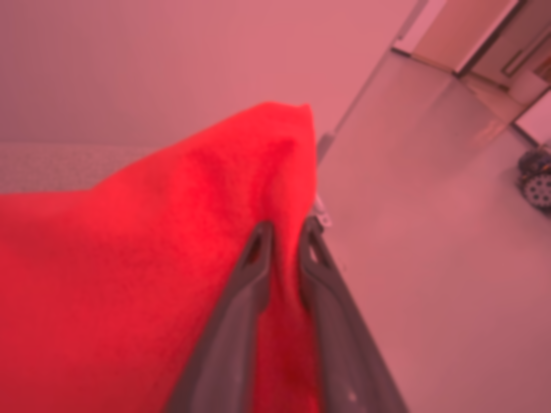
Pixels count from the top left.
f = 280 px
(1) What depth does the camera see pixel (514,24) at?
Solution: 299.1 cm.
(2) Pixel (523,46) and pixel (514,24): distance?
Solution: 39.9 cm.
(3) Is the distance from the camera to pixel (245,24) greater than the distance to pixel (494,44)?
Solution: No.
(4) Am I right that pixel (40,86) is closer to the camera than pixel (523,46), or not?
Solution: Yes.
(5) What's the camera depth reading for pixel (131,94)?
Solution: 51.0 cm.
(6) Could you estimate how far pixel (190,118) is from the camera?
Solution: 59.3 cm.
